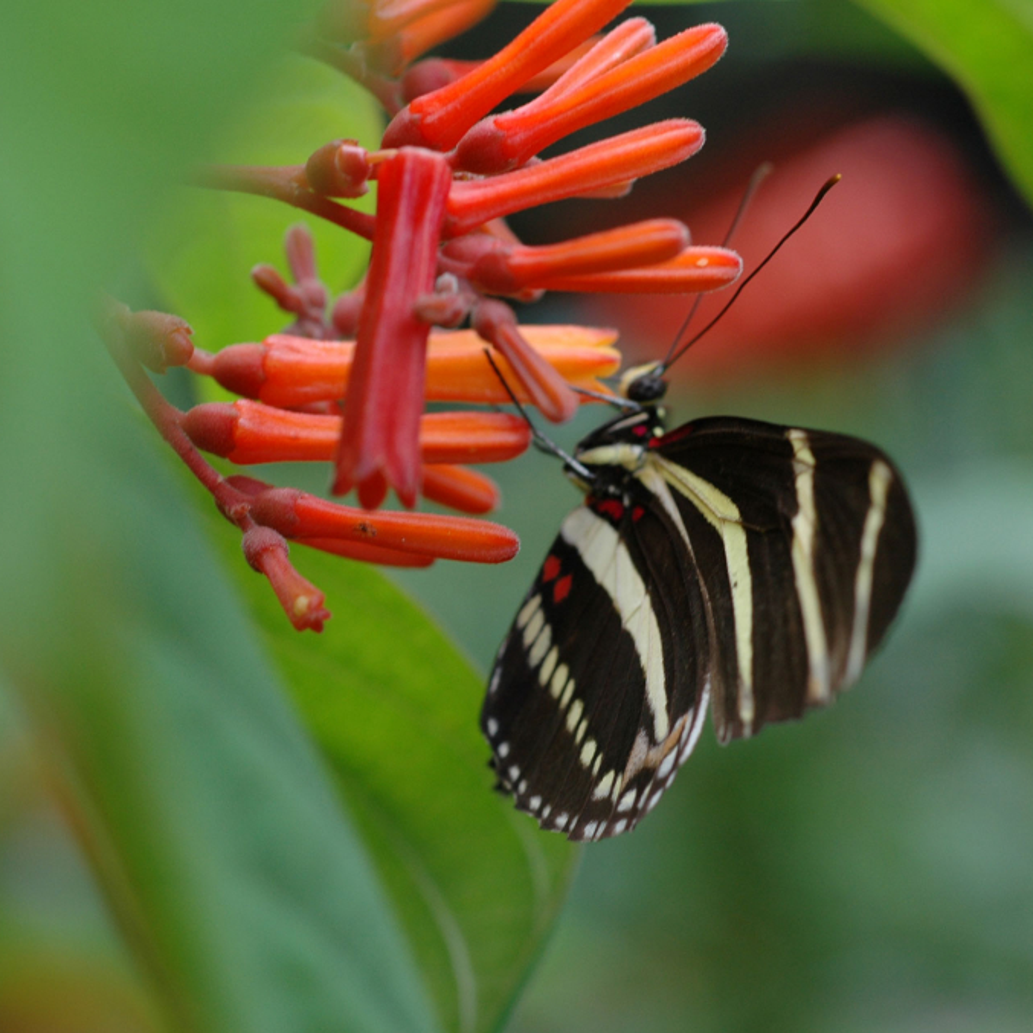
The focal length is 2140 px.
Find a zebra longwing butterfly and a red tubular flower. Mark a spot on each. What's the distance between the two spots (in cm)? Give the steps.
Zebra longwing butterfly: at (688, 604), depth ≈ 24.9 cm
Red tubular flower: at (443, 366), depth ≈ 17.3 cm
Difference in the image plane ≈ 3.1 cm
Depth difference = 24.9 − 17.3 = 7.6 cm
Straight-line distance = √(difference in the image plane² + depth difference²) = √(3.1² + 7.6²) = 8.2 cm
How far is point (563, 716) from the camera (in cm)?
23.2
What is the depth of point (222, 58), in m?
0.100
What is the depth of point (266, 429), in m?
0.169
